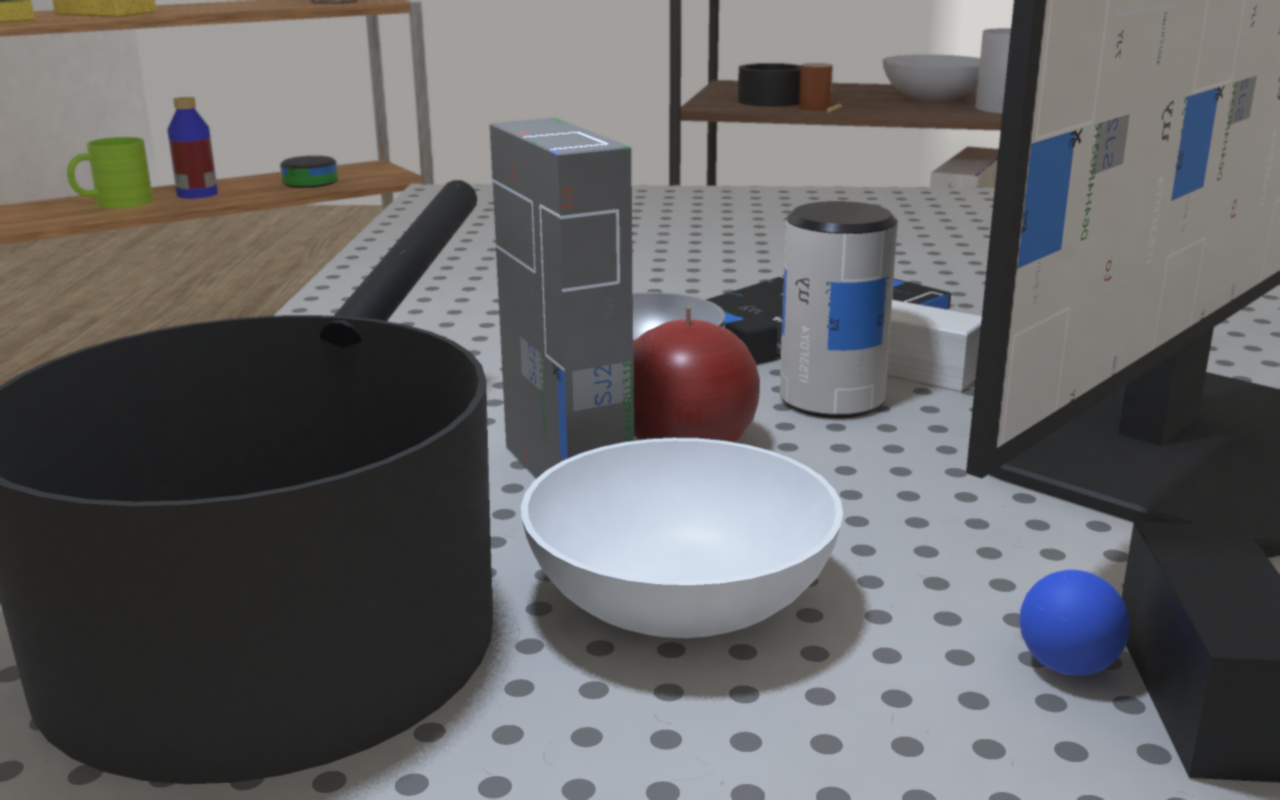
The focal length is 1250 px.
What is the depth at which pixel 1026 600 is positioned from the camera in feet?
1.683

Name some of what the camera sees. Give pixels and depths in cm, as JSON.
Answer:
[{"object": "bowl", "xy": [681, 533], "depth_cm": 61.2}, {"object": "can", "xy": [837, 307], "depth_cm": 73.6}]

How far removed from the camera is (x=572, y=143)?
1.981 ft

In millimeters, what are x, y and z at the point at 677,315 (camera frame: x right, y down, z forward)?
(26, -59, 878)

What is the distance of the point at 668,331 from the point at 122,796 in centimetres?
36.4

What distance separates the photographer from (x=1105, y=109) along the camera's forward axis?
0.509 metres

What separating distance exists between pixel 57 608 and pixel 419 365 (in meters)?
0.195

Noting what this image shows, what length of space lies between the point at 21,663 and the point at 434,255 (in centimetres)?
29.4

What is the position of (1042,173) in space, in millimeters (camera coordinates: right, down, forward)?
(155, -87, 481)

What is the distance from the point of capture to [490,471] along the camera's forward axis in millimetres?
700

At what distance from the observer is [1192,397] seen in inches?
28.41

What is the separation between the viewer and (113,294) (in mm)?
4140

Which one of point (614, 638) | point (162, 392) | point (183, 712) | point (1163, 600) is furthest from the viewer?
point (162, 392)

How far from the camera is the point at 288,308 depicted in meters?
0.979

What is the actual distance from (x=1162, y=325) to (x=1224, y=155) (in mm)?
92

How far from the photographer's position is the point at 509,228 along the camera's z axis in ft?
2.163

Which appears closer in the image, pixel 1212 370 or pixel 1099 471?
pixel 1099 471

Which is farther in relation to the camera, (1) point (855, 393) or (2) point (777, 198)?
(2) point (777, 198)
